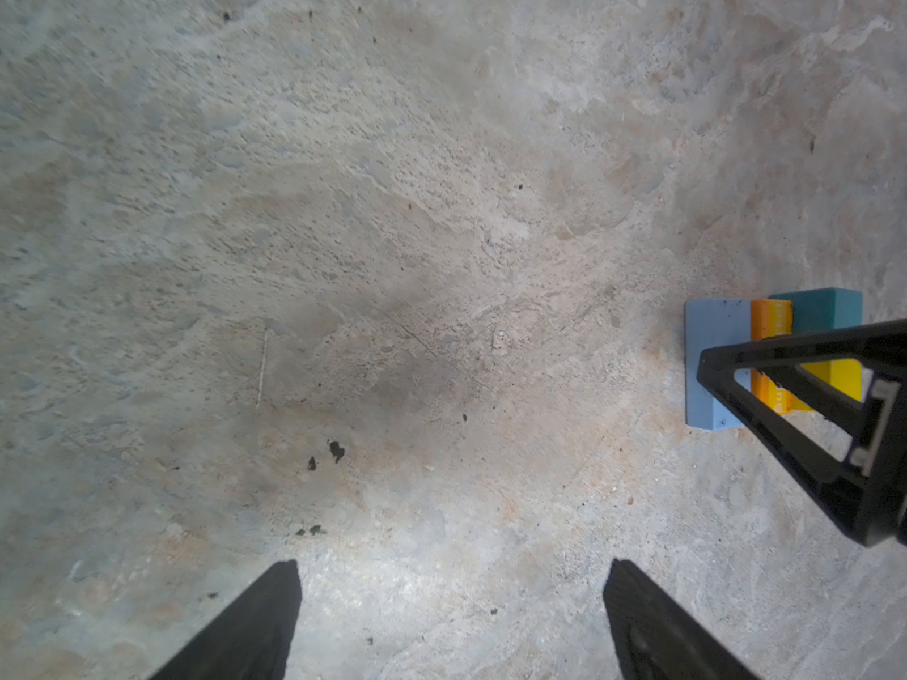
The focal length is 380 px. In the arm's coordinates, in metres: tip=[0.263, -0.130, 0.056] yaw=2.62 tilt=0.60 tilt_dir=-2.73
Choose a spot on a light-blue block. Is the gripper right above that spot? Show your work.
Light-blue block: at (716, 319)
Where the gripper would land: (396, 510)
Error right in the image ≈ 0.156 m
Error up in the image ≈ 0.071 m
Image right, in the arm's axes = (cos(yaw), sin(yaw)) = (cos(2.62), sin(2.62)) = (-0.867, 0.498)
Image up, in the arm's axes = (-sin(yaw), cos(yaw)) = (-0.498, -0.867)
Move = error right × image right + error up × image up = 0.156 × (-0.867, 0.498) + 0.071 × (-0.498, -0.867) = (-0.171, 0.016) m
Target = tip + move = (0.263, -0.130) + (-0.171, 0.016) = (0.092, -0.114) m
Distance to move = √((-0.171)² + 0.016²) = 0.172 m
Lined up (within 0.02 m)? 0.172 ≥ 0.02, so no
